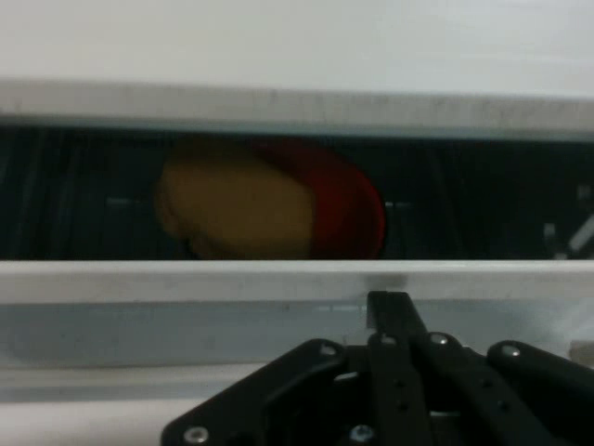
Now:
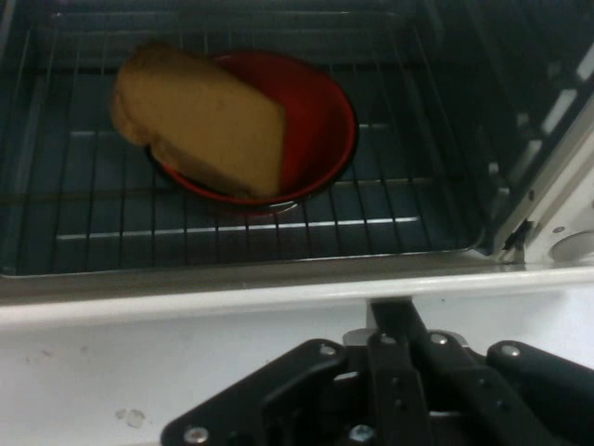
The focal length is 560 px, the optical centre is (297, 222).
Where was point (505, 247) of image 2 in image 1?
hidden
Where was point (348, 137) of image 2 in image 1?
[378, 231]
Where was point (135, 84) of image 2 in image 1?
[178, 179]
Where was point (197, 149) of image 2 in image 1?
[233, 239]
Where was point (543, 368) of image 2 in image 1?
on the gripper
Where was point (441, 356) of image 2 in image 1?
on the gripper
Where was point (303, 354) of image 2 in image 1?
on the gripper
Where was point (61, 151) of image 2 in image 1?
[96, 220]
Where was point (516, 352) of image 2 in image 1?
on the gripper
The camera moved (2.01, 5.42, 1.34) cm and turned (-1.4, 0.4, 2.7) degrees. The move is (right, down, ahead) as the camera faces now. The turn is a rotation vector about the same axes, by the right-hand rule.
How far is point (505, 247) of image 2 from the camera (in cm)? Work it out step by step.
In image 1: hidden, so can't triangulate
Depth by eye ≈ 40.6 cm
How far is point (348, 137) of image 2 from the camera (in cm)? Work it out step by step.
In image 1: (378, 231)
Lens distortion: small
With the camera's turn undone = (378, 231) rotated by (1.4, -0.4, -2.7) degrees = (374, 214)
Shift in y = 214 - 137 = 77 px
Pixels from centre = 214 - 222 = -8 px
Depth = (focal length · move down - pixels from centre · move ahead) / shift = (560 · 5.42 - (-8) · 1.34) / 77 = (3035.2 - (-10.72)) / 77 = 3045.92 / 77 = 39.6 cm
